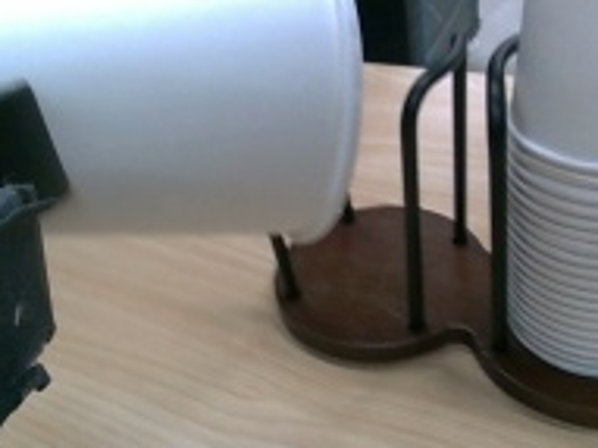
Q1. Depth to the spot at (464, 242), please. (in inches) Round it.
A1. 14

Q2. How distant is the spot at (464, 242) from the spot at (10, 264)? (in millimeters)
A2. 291

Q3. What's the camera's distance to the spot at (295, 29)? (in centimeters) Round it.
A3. 13

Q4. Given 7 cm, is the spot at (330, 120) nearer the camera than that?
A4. No.

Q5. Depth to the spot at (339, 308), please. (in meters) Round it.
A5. 0.33

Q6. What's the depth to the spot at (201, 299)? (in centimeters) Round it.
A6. 37

